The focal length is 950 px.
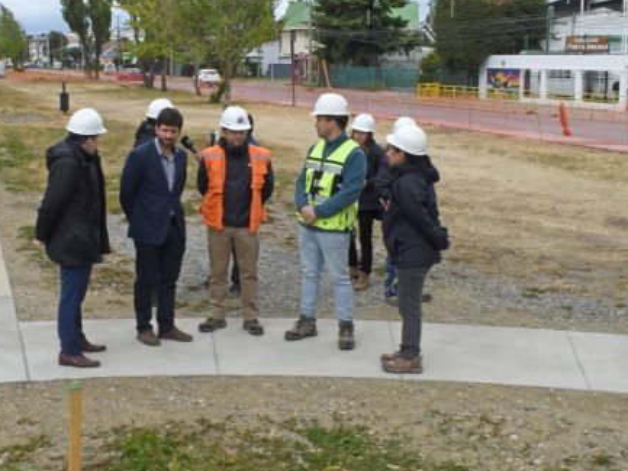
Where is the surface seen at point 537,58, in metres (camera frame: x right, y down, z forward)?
(12.31, -9.81, 53.34)

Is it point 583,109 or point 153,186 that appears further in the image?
point 583,109

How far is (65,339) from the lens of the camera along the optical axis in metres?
6.20

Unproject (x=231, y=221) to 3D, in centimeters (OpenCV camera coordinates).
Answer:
(-61, -11, 689)

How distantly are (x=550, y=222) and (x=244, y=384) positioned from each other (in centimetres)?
828

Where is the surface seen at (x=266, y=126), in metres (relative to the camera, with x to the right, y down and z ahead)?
(-1.56, -3.54, 30.66)

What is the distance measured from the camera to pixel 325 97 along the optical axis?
6412 millimetres

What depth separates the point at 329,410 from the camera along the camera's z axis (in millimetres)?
5789

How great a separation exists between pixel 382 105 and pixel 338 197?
37488 millimetres

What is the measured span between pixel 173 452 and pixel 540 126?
1082 inches

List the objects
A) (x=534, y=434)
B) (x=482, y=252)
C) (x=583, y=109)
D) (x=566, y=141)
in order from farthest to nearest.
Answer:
1. (x=583, y=109)
2. (x=566, y=141)
3. (x=482, y=252)
4. (x=534, y=434)

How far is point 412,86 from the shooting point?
65388mm

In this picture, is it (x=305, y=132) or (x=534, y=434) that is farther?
(x=305, y=132)

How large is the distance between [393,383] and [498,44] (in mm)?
57543

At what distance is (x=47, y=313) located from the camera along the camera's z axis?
24.5ft

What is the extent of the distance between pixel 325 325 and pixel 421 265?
57.1 inches

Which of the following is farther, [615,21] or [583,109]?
[615,21]

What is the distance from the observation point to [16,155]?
1903 cm

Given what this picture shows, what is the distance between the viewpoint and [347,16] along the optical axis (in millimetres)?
69366

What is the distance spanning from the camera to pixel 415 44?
70.7 meters

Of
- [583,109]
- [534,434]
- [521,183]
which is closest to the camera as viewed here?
[534,434]

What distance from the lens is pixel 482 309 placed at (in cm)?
829

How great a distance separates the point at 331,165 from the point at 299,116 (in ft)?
97.9
